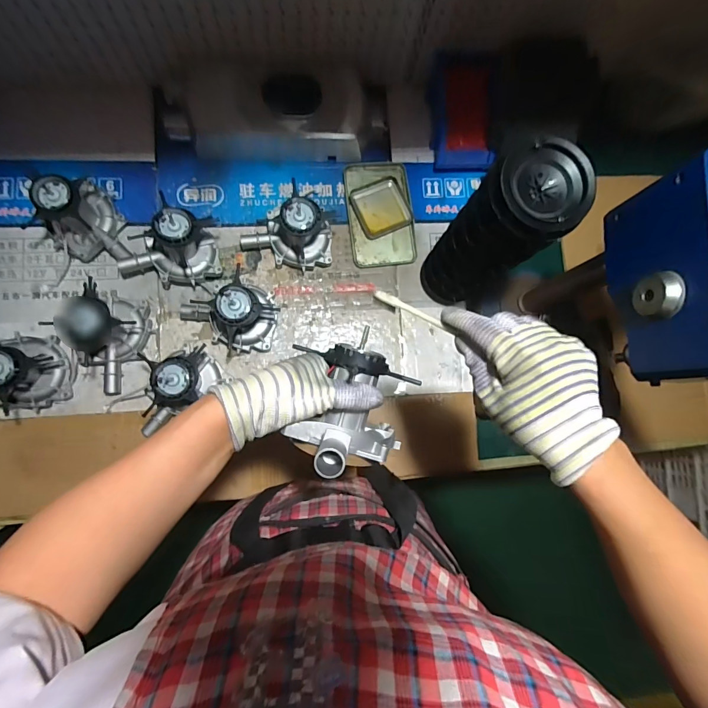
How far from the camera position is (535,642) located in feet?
0.71

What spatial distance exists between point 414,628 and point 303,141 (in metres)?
0.73

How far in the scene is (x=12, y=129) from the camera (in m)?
0.65

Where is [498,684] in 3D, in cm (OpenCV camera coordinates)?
(6.7, 15.4, 17.6)

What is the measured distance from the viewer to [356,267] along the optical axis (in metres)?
0.70

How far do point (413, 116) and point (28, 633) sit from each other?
0.90 metres

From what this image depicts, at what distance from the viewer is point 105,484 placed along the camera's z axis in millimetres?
265

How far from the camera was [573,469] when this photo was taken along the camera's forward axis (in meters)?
0.27

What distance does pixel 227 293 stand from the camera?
56.8cm

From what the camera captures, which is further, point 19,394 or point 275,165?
point 275,165

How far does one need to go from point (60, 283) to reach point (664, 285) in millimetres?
836

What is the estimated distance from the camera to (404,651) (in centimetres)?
17.9

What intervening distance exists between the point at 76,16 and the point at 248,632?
2.727ft

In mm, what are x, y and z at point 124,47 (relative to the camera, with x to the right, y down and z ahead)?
(-374, -499, 617)

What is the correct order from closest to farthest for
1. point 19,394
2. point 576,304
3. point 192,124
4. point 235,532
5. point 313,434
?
point 313,434 → point 235,532 → point 19,394 → point 192,124 → point 576,304

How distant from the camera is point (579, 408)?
0.936ft

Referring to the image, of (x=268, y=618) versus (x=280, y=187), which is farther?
(x=280, y=187)

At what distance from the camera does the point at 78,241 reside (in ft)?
2.03

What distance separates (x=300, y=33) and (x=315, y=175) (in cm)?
20.9

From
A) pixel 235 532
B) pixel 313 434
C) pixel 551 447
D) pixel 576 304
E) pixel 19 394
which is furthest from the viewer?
pixel 576 304

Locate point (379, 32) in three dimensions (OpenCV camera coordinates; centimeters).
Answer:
(4.1, -53.5, 64.0)

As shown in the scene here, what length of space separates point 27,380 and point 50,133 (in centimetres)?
44.6

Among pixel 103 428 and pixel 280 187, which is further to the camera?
pixel 280 187
